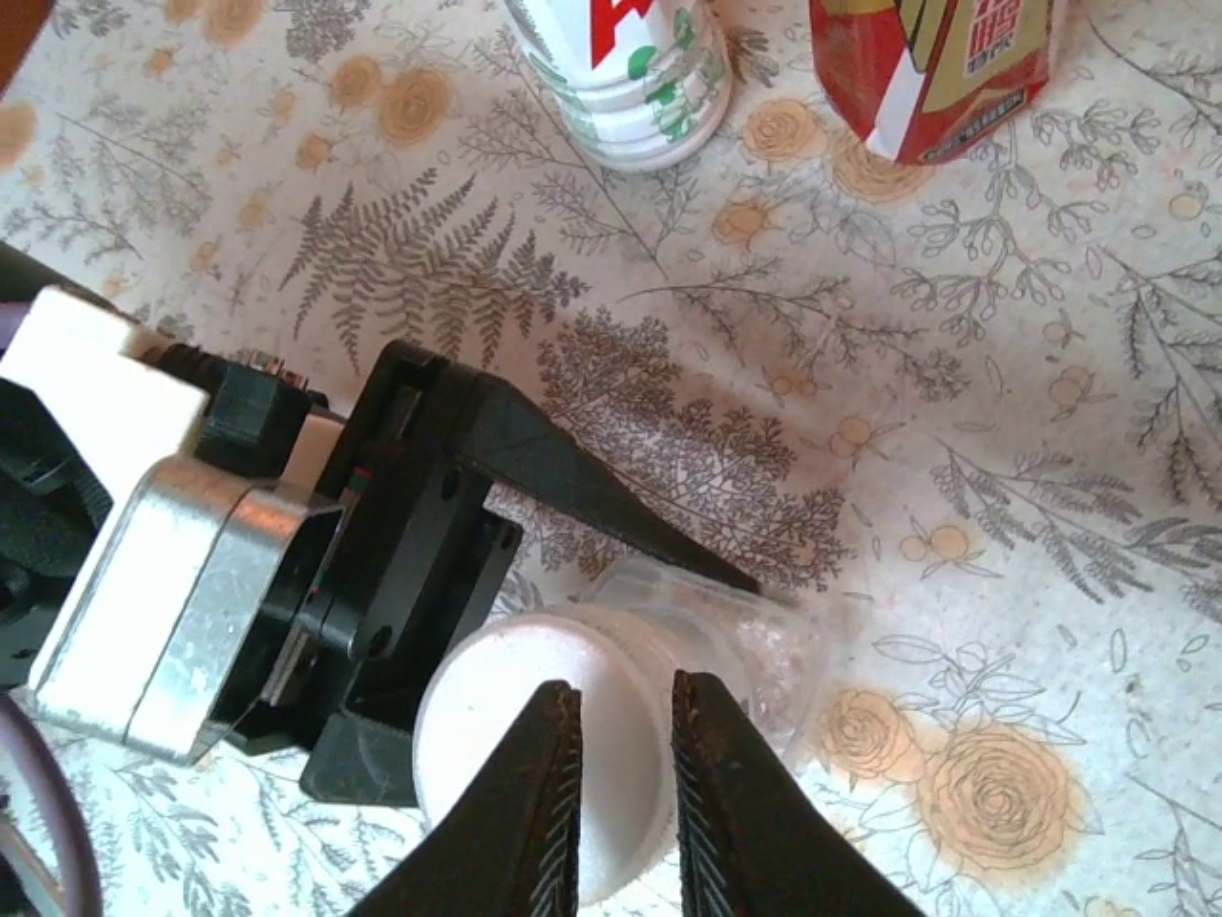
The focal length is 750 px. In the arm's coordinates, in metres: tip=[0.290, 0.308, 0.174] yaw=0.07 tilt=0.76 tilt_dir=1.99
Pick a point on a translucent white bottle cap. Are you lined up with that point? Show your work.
Translucent white bottle cap: pixel (489, 677)
Spot straight below the gripper: (630, 714)
Error right in the picture ~ -0.020 m
Error up in the picture ~ 0.005 m
Picture right, in the arm's axes = (cos(yaw), sin(yaw)) = (cos(0.07), sin(0.07)) = (0.998, 0.070)
Picture up, in the arm's axes = (-sin(yaw), cos(yaw)) = (-0.070, 0.998)
Move = error right * picture right + error up * picture up = -0.020 * (0.998, 0.070) + 0.005 * (-0.070, 0.998) = (-0.020, 0.004) m
Goal = tip + move = (0.290, 0.308) + (-0.020, 0.004) = (0.270, 0.312) m
Distance to move = sqrt((-0.020)**2 + 0.004**2) = 0.02040 m
Lined up (within 0.02 m)? 0.02040 >= 0.02, so no
